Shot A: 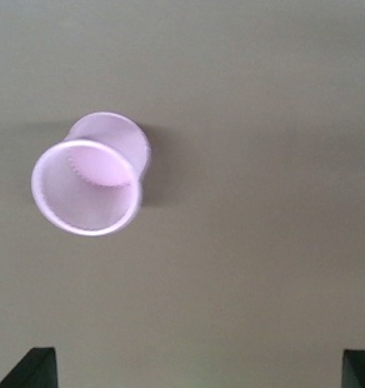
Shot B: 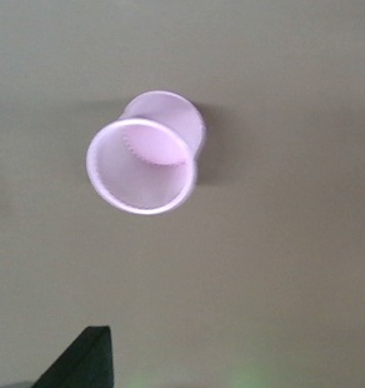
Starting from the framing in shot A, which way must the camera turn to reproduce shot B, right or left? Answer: left
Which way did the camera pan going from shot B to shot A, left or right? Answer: right
